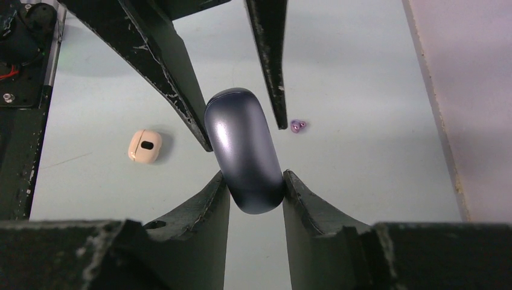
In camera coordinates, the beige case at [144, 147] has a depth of 40.0 cm.
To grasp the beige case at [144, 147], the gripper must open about 4.5 cm.
